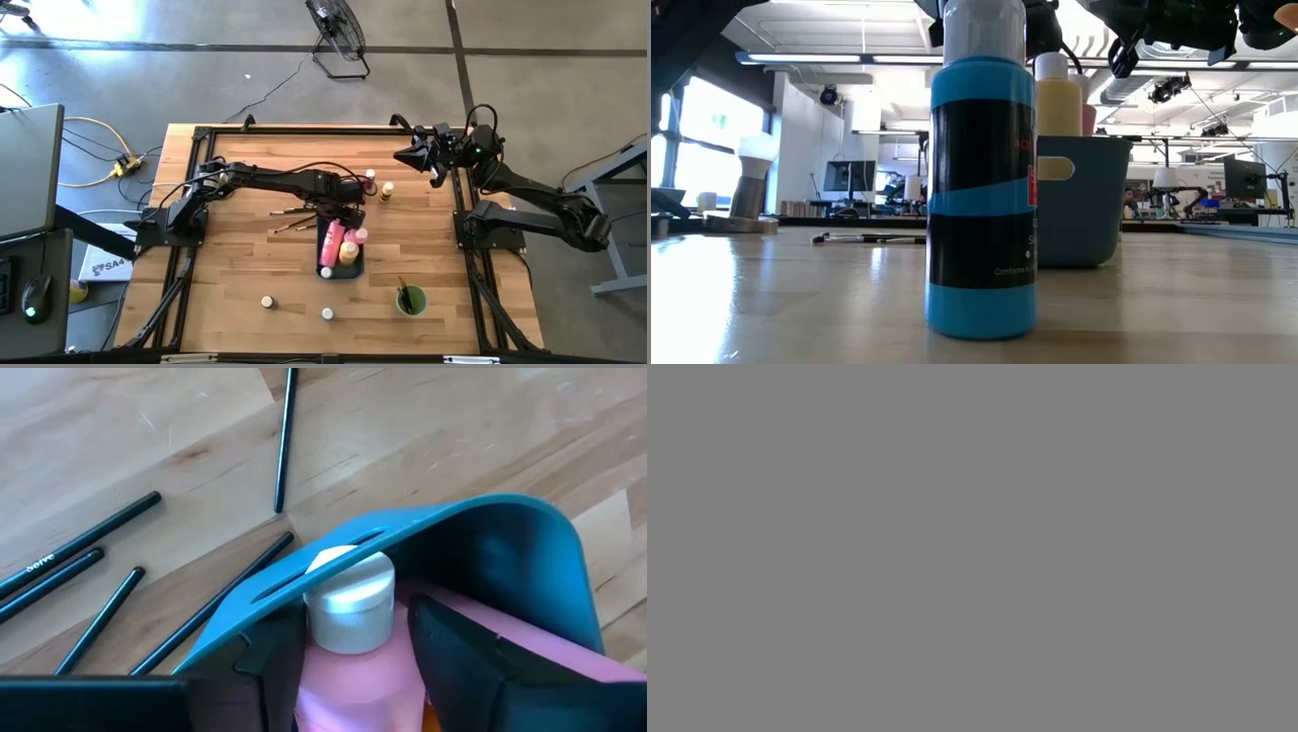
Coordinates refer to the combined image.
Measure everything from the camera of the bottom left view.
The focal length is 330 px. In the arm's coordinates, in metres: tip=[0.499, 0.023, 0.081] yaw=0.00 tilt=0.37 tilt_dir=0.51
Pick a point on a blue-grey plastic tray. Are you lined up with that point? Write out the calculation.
Blue-grey plastic tray: pixel (505, 540)
Where the gripper would land: (355, 609)
Gap right in the image ≈ 0.059 m
Gap up in the image ≈ 0.021 m
Image right, in the arm's axes = (cos(yaw), sin(yaw)) = (cos(0.00), sin(0.00)) = (1.000, 0.000)
Image up, in the arm's axes = (-sin(yaw), cos(yaw)) = (0.000, 1.000)
Move = gap right × image right + gap up × image up = 0.059 × (1.000, 0.000) + 0.021 × (0.000, 1.000) = (0.059, 0.021) m
Goal = tip + move = (0.499, 0.023) + (0.059, 0.021) = (0.558, 0.044) m
Distance to move = √(0.059² + 0.021²) = 0.063 m
Lined up (within 0.02 m)? 0.063 ≥ 0.02, so no
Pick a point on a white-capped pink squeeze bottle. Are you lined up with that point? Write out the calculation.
White-capped pink squeeze bottle: pixel (349, 672)
Where the gripper would land: (355, 609)
Gap right in the image ≈ -0.008 m
Gap up in the image ≈ -0.013 m
Image right, in the arm's axes = (cos(yaw), sin(yaw)) = (cos(0.00), sin(0.00)) = (1.000, 0.000)
Image up, in the arm's axes = (-sin(yaw), cos(yaw)) = (0.000, 1.000)
Move = gap right × image right + gap up × image up = -0.008 × (1.000, 0.000) + (-0.013) × (0.000, 1.000) = (-0.008, -0.013) m
Goal = tip + move = (0.499, 0.023) + (-0.008, -0.013) = (0.491, 0.010) m
Distance to move = √((-0.008)² + (-0.013)²) = 0.015 m
Lined up (within 0.02 m)? 0.015 < 0.02, so yes
